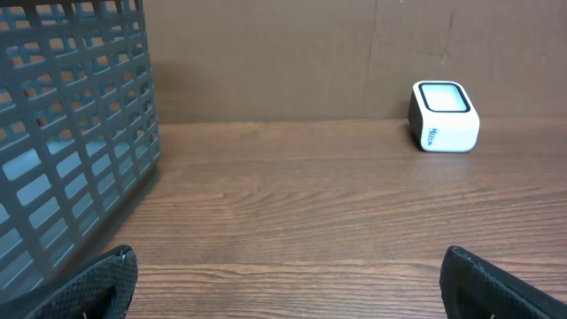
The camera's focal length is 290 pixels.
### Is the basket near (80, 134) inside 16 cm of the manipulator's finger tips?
no

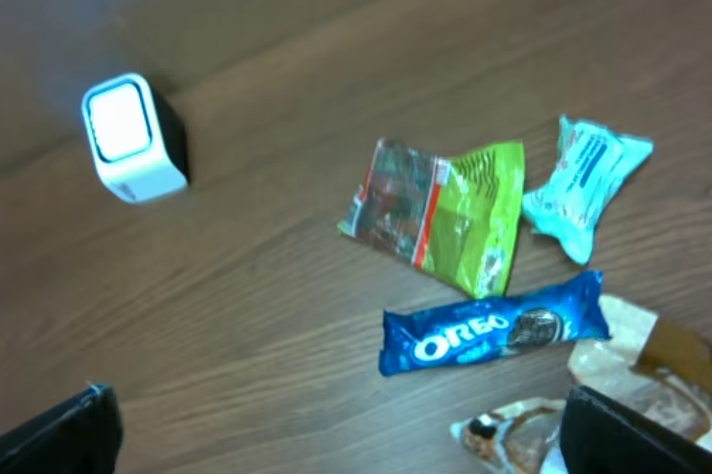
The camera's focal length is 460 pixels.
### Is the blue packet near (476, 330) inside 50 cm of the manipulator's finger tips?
yes

